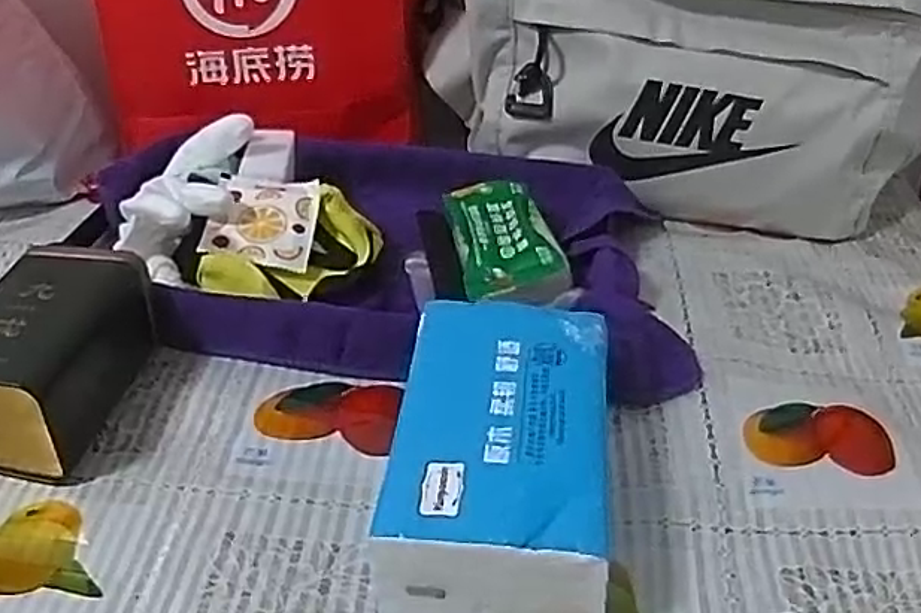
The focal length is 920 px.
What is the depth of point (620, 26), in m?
0.56
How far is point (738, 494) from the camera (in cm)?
39.7
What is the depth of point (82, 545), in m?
0.40
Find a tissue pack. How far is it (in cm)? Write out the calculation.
Location: (497, 482)
Edges: (384, 469), (611, 469)
Size in the image = 611 - 384 = 227 px
Real size ≈ 8.8 cm
Distance from the camera = focal length × real size / size in the image = 920 × 8.8 / 227 = 35.7 cm
